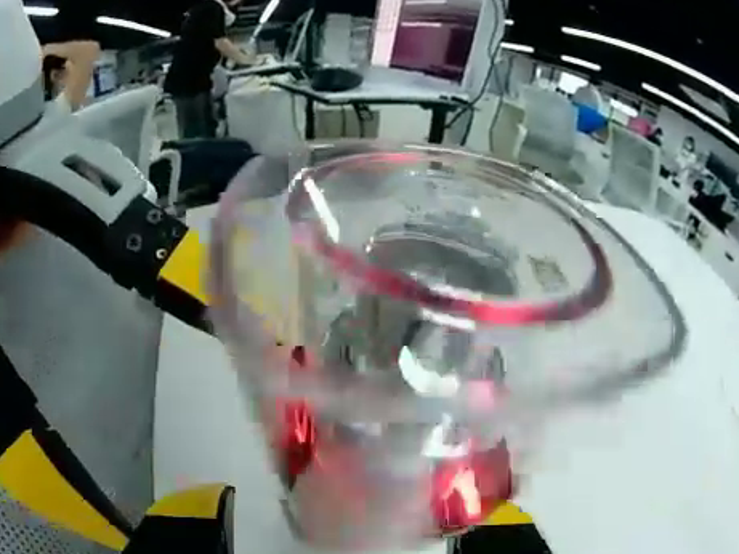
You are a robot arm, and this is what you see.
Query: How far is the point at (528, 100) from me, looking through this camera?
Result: 2.188 metres
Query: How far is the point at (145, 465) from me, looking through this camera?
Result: 0.144 metres
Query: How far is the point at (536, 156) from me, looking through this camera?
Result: 2.239 metres
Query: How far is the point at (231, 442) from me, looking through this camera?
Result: 0.160 metres
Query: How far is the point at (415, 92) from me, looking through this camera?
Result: 0.480 metres
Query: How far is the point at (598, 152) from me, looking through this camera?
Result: 1.897 metres
